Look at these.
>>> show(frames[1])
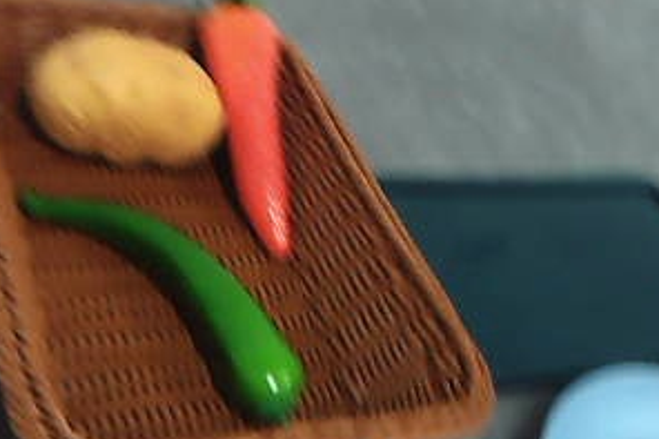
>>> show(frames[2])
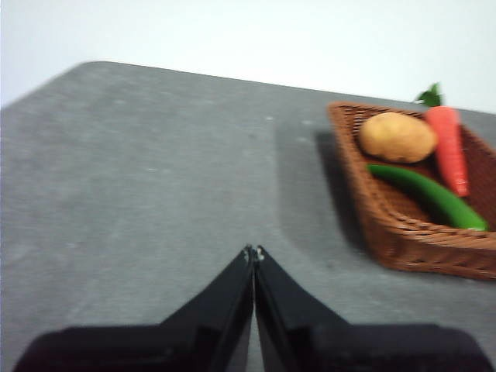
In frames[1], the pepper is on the left.
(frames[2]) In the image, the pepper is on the right.
